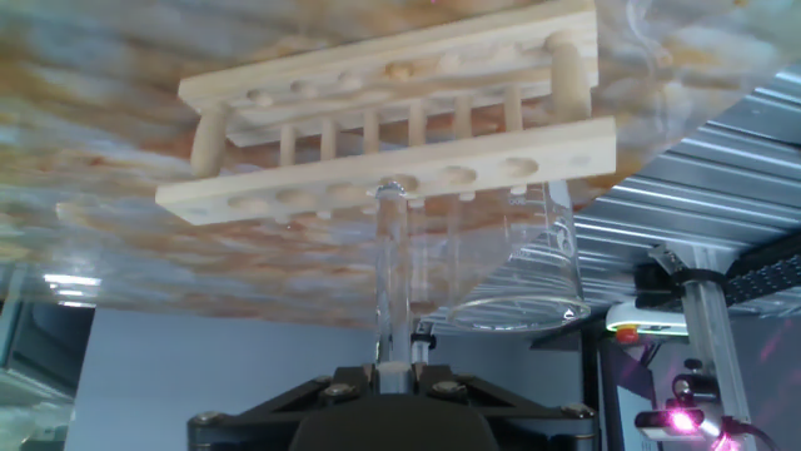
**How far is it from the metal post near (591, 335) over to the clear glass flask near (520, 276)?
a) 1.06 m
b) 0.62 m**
b

